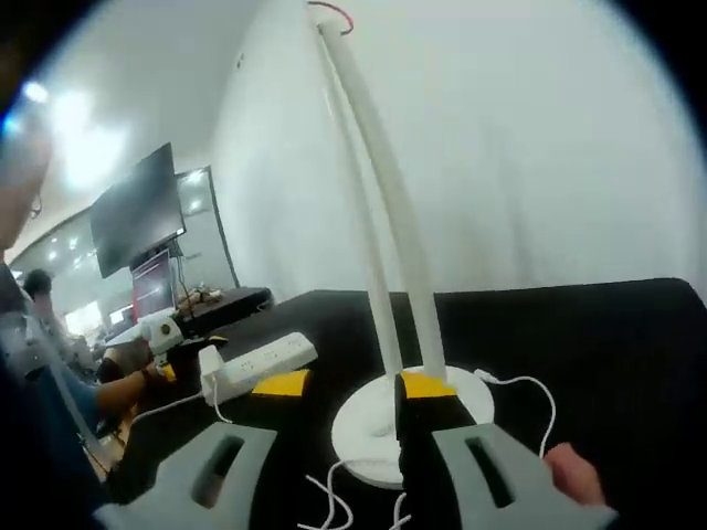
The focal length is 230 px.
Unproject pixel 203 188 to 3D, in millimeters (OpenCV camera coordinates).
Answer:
(-1845, -953, 2300)

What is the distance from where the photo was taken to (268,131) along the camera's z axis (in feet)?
2.956

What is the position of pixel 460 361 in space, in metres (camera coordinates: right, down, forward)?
(0.123, 0.112, 0.238)

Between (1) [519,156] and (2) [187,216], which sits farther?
(2) [187,216]

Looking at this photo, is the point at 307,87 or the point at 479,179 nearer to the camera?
the point at 479,179

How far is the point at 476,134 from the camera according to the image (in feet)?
1.046

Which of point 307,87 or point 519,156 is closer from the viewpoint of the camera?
point 519,156

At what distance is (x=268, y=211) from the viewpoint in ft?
3.703

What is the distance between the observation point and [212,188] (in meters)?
2.325

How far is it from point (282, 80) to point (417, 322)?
1.032 metres

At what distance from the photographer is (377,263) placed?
0.154 m

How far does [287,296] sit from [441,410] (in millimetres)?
1285

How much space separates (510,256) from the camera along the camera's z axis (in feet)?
1.138

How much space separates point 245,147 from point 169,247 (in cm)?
80.6

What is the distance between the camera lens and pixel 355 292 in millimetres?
719

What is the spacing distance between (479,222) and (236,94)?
166.6 cm

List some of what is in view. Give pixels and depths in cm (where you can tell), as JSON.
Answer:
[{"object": "stem", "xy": [407, 223], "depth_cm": 15.5}, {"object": "dark wall screen", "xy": [138, 221]}]

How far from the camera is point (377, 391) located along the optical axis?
0.705ft
